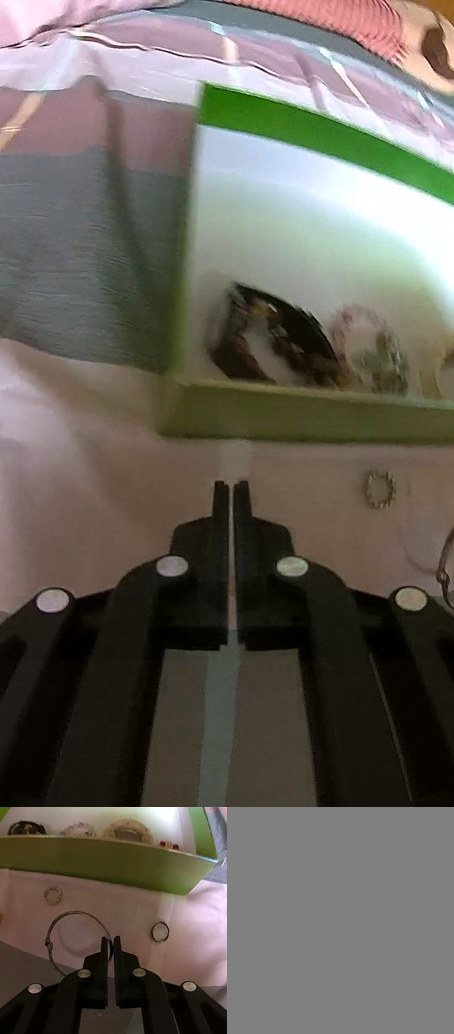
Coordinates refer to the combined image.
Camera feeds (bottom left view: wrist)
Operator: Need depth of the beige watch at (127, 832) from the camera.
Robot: roughly 0.160 m
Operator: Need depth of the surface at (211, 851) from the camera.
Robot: roughly 0.113 m
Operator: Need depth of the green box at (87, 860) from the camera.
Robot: roughly 0.139 m
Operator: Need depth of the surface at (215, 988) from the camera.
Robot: roughly 0.146 m
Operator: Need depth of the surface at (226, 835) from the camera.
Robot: roughly 0.181 m
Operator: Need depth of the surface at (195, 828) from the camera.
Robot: roughly 0.146 m
